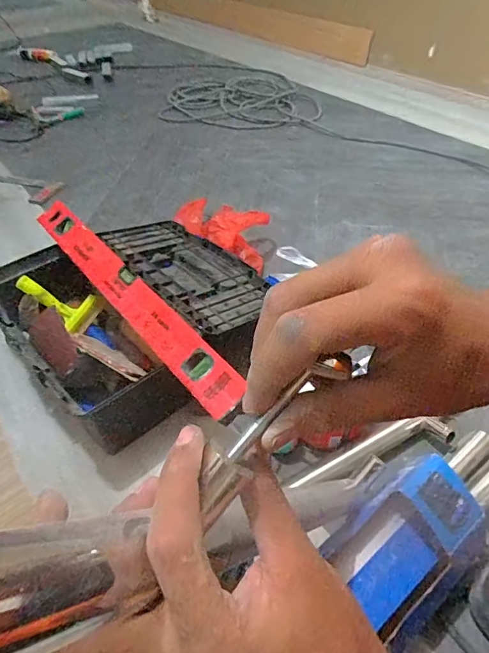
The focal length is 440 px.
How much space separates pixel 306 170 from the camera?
134.0cm

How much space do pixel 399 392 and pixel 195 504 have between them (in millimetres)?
96

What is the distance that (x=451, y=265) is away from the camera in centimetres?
101.8

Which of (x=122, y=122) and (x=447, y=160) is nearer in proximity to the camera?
(x=447, y=160)

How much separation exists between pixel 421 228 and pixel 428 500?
2.706 ft

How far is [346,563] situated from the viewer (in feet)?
1.576

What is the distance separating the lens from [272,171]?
1.365 metres

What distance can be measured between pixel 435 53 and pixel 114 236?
183.5 centimetres

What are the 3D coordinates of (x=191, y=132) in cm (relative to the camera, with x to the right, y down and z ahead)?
(-19.4, -70.6, 159.4)

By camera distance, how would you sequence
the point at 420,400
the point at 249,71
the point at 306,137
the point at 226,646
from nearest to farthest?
the point at 226,646 < the point at 420,400 < the point at 306,137 < the point at 249,71

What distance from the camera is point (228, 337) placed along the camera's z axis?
2.204ft

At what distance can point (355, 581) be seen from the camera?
1.550ft

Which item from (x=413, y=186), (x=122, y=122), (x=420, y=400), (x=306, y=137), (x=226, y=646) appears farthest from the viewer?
(x=122, y=122)

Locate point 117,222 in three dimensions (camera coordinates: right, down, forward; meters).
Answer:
(-0.355, -0.291, 1.218)

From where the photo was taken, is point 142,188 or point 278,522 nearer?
point 278,522

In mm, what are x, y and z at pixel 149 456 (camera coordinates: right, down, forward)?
(-146, 199, 670)

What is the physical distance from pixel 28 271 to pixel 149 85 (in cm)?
154.3

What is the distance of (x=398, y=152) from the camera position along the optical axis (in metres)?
1.455

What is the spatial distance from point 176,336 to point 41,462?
11.87 inches

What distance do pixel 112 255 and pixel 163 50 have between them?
221.1cm

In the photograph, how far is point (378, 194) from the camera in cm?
125.4

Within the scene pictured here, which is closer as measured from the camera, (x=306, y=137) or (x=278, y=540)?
(x=278, y=540)

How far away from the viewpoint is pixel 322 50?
227.6 centimetres
